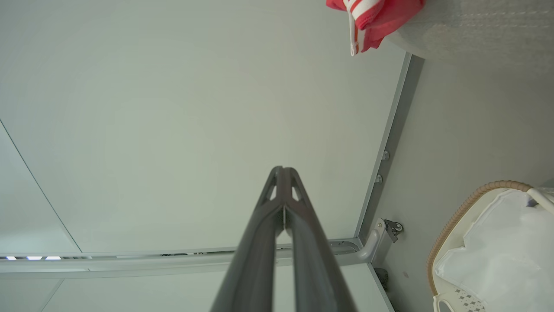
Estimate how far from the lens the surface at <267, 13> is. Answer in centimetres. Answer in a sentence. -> Relative to the camera, the surface at <267, 13> sits at a depth of 53.1 centimetres.
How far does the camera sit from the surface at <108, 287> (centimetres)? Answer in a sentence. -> Along the camera's viewing axis, the surface at <108, 287> is 75.9 centimetres out.
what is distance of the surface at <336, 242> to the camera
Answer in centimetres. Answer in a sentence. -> The camera is separated from the surface at <336, 242> by 103.2 centimetres.
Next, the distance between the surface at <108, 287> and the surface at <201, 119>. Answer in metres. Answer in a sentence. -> The surface at <201, 119> lies at a distance from the surface at <108, 287> of about 0.713 metres.
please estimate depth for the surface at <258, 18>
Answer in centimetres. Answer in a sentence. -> The range from the camera to the surface at <258, 18> is 53.5 centimetres.
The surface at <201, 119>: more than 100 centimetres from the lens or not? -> no
